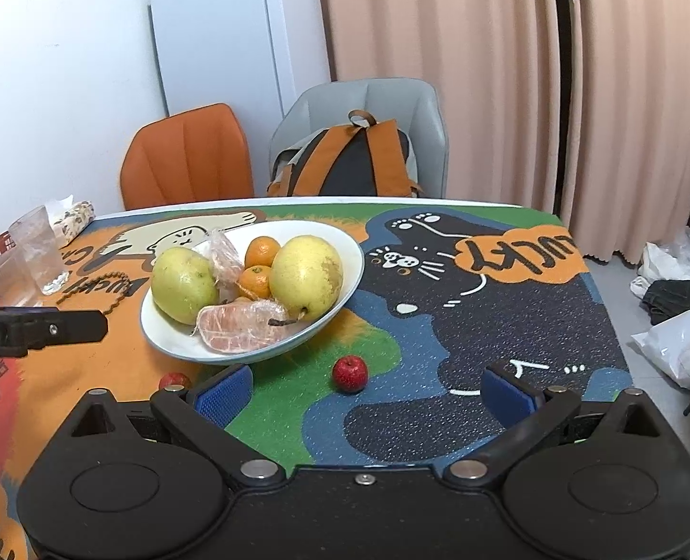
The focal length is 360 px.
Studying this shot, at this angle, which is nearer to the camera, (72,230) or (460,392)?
(460,392)

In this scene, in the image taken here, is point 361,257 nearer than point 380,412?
No

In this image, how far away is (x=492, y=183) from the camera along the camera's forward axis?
1.451 m

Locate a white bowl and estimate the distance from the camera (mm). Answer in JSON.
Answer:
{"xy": [352, 253], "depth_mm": 313}

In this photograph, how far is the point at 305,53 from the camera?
107.8 cm

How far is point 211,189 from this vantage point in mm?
1121

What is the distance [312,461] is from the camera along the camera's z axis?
0.195m

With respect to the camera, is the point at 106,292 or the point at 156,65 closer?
the point at 106,292

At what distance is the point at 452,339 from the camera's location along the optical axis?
265 mm

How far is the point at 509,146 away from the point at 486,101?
22.5cm

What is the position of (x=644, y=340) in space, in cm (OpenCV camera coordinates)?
(113.1, 23.0, 98.0)

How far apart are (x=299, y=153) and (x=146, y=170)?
0.617 meters

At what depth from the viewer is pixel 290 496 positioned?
51mm

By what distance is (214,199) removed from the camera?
3.732 ft

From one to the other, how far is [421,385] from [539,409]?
0.165 meters

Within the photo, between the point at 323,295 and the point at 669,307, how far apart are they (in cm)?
161.5

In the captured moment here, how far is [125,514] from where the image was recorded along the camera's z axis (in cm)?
3.9

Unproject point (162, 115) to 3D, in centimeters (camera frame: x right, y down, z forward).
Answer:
(-72.2, -63.8, 115.0)
